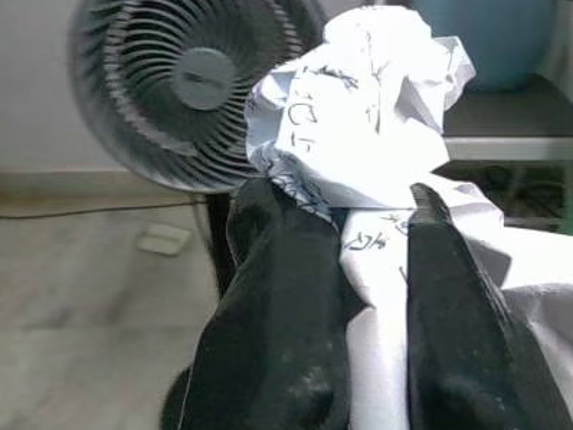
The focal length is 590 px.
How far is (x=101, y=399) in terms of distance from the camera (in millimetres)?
1047

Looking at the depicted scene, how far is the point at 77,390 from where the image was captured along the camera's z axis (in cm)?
106.2

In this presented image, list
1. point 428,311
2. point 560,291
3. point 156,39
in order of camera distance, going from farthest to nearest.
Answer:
1. point 156,39
2. point 560,291
3. point 428,311

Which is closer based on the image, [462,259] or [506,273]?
[462,259]

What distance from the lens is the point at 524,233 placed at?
0.094 meters

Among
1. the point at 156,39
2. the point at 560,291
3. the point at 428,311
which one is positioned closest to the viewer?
the point at 428,311

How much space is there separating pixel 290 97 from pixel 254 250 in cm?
2.5

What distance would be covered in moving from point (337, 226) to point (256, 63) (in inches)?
20.18

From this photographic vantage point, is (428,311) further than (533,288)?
No

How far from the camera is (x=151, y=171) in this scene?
598 mm

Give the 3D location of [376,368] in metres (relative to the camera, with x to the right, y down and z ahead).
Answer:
(0.010, 0.016, 0.064)

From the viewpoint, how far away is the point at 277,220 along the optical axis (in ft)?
0.235

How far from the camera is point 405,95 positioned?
96 mm

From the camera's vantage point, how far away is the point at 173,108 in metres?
0.577

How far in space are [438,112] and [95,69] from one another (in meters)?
0.510

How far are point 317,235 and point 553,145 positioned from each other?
1021mm

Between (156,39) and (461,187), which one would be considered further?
(156,39)

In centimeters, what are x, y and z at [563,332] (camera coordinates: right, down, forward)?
(4.2, 1.8, 9.1)

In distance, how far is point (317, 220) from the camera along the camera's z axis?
0.073m

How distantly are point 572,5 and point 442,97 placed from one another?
1201 mm

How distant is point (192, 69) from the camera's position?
553 mm

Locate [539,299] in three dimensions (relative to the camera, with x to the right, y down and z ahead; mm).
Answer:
(37, 12, 87)

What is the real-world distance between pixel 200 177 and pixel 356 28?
20.47 inches
